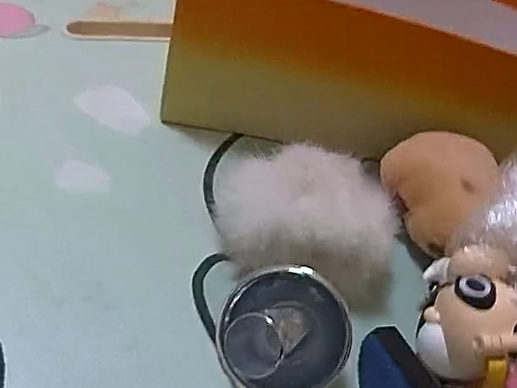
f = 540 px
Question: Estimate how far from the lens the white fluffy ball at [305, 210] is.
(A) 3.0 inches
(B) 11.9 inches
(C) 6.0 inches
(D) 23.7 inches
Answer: C

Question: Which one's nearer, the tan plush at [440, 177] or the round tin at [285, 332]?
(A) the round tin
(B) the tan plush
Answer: A

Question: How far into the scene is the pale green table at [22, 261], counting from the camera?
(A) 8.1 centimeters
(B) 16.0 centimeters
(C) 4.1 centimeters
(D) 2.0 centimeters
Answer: B

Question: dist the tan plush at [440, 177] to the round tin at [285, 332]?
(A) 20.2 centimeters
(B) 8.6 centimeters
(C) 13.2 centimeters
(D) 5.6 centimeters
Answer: B

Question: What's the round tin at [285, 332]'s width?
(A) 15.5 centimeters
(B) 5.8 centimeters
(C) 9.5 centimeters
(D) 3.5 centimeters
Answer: D

